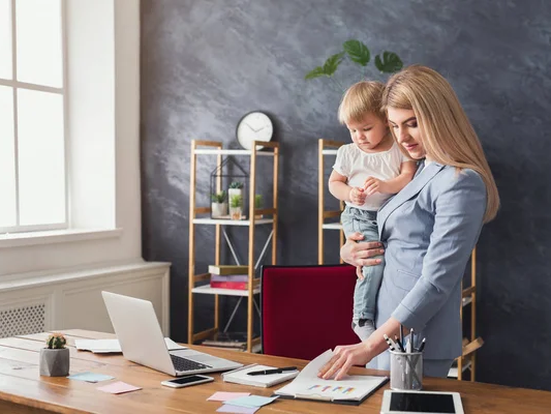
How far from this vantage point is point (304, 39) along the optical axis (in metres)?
4.88

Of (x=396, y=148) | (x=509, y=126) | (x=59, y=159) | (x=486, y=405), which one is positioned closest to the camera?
(x=486, y=405)

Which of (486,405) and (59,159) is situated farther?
(59,159)

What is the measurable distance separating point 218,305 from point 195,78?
1.58 m

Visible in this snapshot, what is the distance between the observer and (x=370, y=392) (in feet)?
6.90

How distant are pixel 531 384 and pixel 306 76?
7.30 ft

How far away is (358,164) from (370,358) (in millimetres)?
996

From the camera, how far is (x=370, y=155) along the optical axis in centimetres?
296

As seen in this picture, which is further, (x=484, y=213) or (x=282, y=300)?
(x=282, y=300)

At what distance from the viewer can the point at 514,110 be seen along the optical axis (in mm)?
4320

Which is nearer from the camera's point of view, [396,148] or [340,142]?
[396,148]

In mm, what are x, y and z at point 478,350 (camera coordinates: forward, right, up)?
(4504, 1205, -852)

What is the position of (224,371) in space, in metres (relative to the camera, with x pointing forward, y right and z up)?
(2.42, -0.16, -0.52)

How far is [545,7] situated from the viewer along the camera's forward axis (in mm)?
4225

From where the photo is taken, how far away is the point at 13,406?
2229 mm

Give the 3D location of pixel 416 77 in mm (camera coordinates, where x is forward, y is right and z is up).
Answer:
(2140, 397, 367)

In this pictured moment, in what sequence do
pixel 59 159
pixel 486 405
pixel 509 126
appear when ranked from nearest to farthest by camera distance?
1. pixel 486 405
2. pixel 509 126
3. pixel 59 159

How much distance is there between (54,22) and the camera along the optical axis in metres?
5.12

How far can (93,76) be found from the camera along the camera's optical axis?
517cm

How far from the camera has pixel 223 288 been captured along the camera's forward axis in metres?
4.90

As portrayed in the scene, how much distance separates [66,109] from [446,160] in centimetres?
366

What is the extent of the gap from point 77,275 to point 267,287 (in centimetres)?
208

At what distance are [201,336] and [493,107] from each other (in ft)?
7.78
